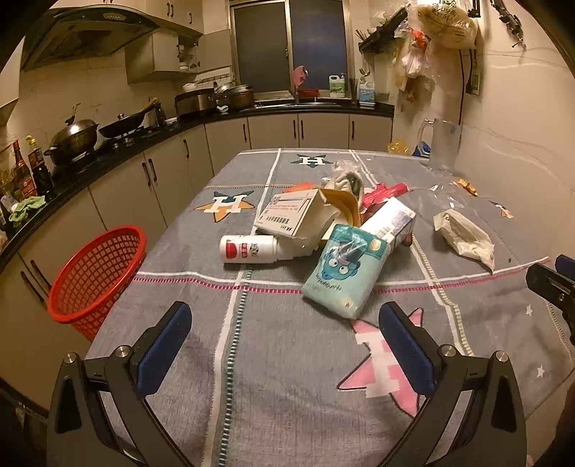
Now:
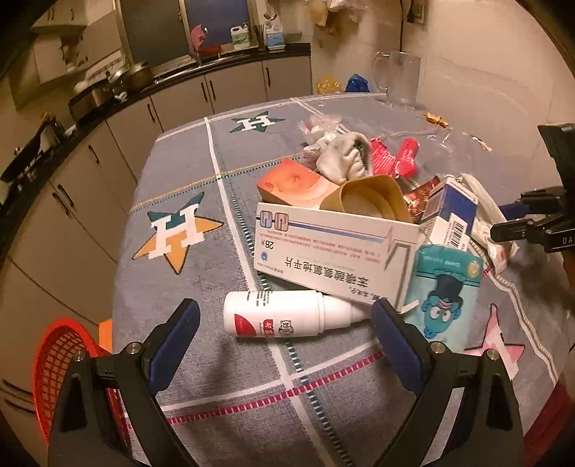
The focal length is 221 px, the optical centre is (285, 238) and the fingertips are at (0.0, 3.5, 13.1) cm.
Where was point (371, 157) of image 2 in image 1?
[364, 191]
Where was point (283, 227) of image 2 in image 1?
[276, 204]
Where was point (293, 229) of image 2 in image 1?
[279, 202]
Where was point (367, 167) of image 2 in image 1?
[358, 196]
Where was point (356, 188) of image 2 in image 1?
[329, 196]
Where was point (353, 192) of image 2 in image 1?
[330, 201]
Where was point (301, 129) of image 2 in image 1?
[332, 168]
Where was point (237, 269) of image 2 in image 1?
[249, 229]
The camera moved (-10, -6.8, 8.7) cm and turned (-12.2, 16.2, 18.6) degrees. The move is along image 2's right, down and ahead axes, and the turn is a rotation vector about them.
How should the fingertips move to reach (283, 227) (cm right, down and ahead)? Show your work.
Same point in image 1: (276, 204)
Lens distortion: small
Corrected for the turn = (276, 204) rotated by (12.2, -16.2, -18.6) degrees = (189, 166)
Parallax in x = 189 − 283 = -94 px
Pixels from centre = 189 − 285 = -96 px
Depth = (focal length × move right − pixels from centre × move ahead) ÷ parallax = (221 × (-10) − (-96) × 8.7) ÷ (-94) = (-2210 − (-835.2)) ÷ (-94) = -1374.8 ÷ (-94) = 14.6 cm
Right of the camera = (x − centre x) × depth ÷ focal length = (283 − 285) × 14.6 ÷ 221 = -0.1 cm
Down from the camera = (y − centre y) × depth ÷ focal length = (227 − 238) × 14.6 ÷ 221 = -0.7 cm
From the fingertips = (right, down, depth) − fingertips = (-0.1, -0.7, 14.6) − (0.0, 3.5, 13.1) = (-0.1, -4.2, 1.5) cm
Is that point where the fingertips would close? no
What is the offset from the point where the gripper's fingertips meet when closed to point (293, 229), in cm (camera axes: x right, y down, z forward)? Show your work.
Same point in image 1: (279, 202)
Lens distortion: small
Corrected for the turn = (279, 202) rotated by (12.2, -16.2, -18.6) degrees = (192, 163)
Parallax in x = 192 − 293 = -101 px
Pixels from centre = 192 − 285 = -93 px
Depth = (focal length × move right − pixels from centre × move ahead) ÷ parallax = (221 × (-10) − (-93) × 8.7) ÷ (-101) = (-2210 − (-809.1)) ÷ (-101) = -1400.9 ÷ (-101) = 13.9 cm
Right of the camera = (x − centre x) × depth ÷ focal length = (293 − 285) × 13.9 ÷ 221 = 0.5 cm
Down from the camera = (y − centre y) × depth ÷ focal length = (229 − 238) × 13.9 ÷ 221 = -0.6 cm
From the fingertips = (right, down, depth) − fingertips = (0.5, -0.6, 13.9) − (0.0, 3.5, 13.1) = (0.5, -4.1, 0.8) cm
Is that point where the fingertips would close? no
